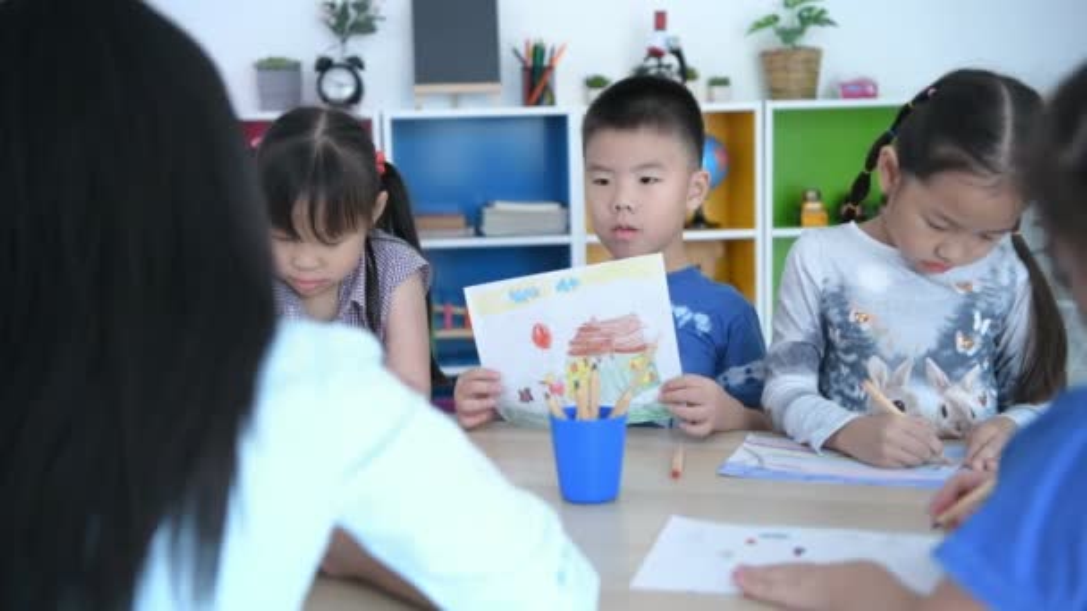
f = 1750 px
Which one's further back, the girl with braided hair located at (x=925, y=292) or the blue pencil cup located at (x=589, y=456)? Answer: The girl with braided hair is the more distant one.
Which one's further back, the book on shelf located at (x=522, y=218) or the boy holding drawing located at (x=651, y=224)? Answer: The book on shelf is the more distant one.
Which one's further back, the spot at pixel (x=134, y=370) or the paper with drawing located at (x=771, y=545)? Answer: The paper with drawing located at (x=771, y=545) is the more distant one.
Which one's further back, the spot at pixel (x=133, y=381) or the spot at pixel (x=987, y=292)? Answer: The spot at pixel (x=987, y=292) is the more distant one.
Would you say the spot at pixel (x=794, y=65) lies more than 10 metres from where the camera is? Answer: No.
